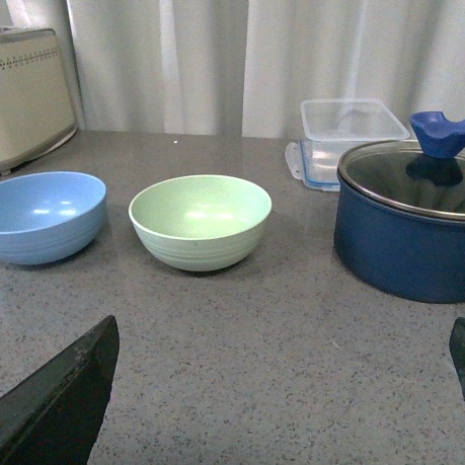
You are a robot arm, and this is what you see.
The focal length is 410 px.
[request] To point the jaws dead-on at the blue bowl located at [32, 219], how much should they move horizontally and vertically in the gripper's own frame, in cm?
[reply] 23.6 to the left, 13.1 down
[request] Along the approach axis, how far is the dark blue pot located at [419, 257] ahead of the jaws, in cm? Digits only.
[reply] 19.3
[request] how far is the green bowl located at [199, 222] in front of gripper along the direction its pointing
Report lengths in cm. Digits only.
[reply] 30.8
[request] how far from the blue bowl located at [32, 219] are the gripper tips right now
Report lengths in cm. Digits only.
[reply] 40.9
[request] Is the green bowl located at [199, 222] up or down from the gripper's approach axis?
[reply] down
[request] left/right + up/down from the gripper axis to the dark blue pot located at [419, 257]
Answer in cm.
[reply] 13.1 to the right, 10.5 down
